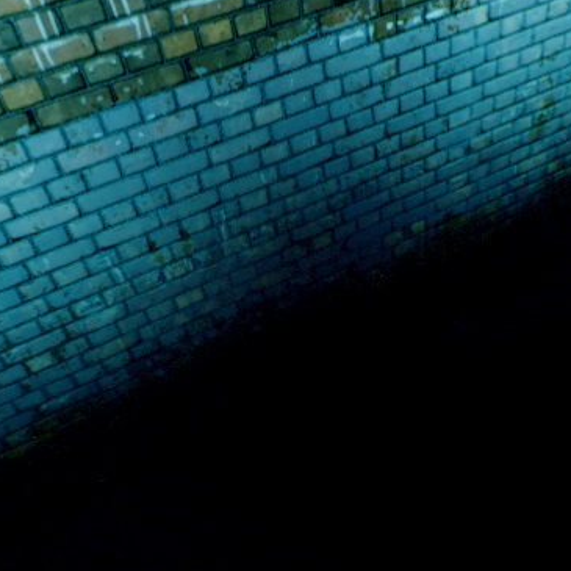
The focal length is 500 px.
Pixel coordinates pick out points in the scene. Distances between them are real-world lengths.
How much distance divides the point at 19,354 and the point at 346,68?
2.05 meters

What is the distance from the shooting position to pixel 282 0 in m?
2.18

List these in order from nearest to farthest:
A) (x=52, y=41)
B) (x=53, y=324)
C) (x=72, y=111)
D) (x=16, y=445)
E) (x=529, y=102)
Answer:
(x=52, y=41)
(x=72, y=111)
(x=53, y=324)
(x=16, y=445)
(x=529, y=102)

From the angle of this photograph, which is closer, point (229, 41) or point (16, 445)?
point (229, 41)

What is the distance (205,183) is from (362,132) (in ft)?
2.81

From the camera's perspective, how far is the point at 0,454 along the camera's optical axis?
2.50 metres

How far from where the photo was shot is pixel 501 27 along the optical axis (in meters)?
2.74

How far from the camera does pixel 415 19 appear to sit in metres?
2.50

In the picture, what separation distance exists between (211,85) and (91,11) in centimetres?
52

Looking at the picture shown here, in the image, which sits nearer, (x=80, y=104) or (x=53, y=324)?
(x=80, y=104)

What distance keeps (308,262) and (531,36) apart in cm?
166

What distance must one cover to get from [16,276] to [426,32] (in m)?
2.22

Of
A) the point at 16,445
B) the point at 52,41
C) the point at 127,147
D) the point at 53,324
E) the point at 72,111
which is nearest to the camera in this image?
the point at 52,41

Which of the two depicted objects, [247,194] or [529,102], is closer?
[247,194]

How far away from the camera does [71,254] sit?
224 cm

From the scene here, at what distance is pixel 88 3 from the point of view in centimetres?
187

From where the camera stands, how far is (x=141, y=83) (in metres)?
2.07

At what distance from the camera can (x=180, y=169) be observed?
2298 millimetres

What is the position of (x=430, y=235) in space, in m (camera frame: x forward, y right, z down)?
(3.19, 0.90, -0.30)

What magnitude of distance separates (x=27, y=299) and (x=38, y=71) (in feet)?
3.12

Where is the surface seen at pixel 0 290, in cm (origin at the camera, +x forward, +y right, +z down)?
(216, -126, 3)

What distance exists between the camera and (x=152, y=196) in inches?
90.3

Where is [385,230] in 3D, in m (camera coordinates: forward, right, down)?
(3.01, 0.58, -0.31)
